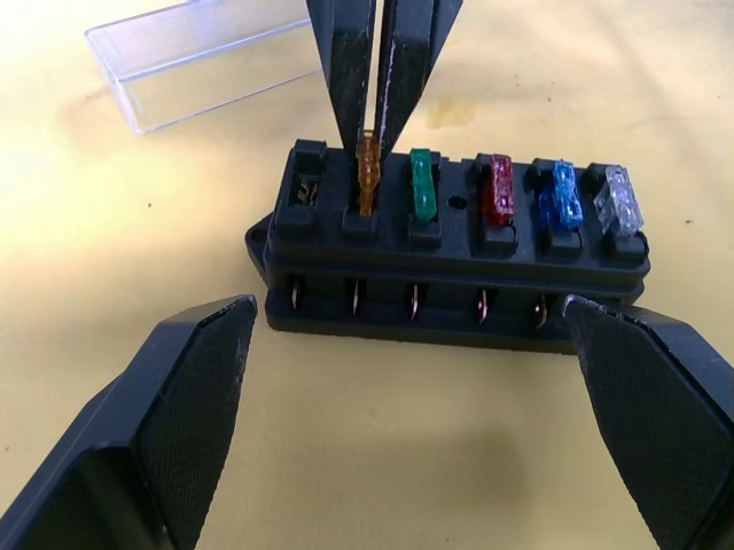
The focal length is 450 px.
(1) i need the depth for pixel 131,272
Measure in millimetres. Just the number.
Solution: 135
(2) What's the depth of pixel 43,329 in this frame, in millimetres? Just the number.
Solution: 124
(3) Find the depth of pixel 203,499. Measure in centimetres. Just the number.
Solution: 7.1
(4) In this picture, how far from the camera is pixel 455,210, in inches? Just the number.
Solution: 4.6
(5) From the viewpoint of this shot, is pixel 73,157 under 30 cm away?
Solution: yes
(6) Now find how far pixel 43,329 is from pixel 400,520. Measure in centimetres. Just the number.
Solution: 10.7
